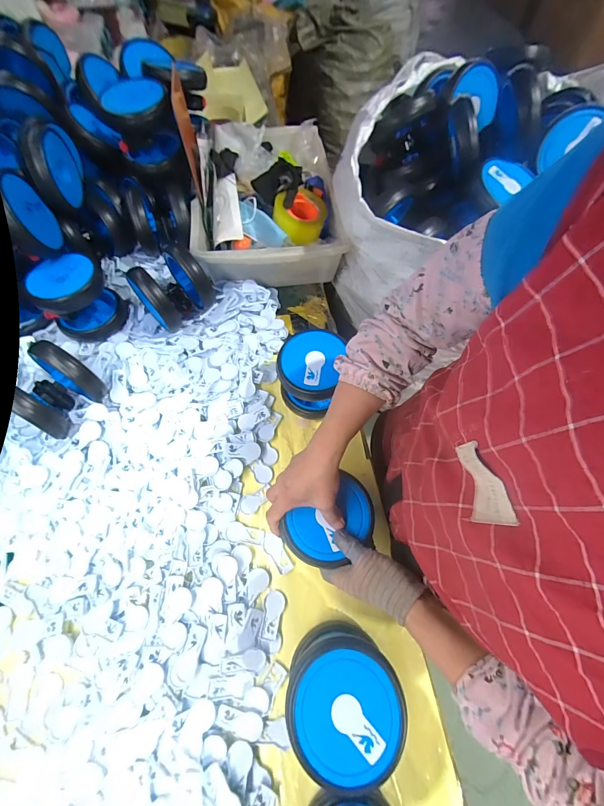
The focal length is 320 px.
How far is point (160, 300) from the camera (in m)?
0.600
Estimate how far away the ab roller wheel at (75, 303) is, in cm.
63.1
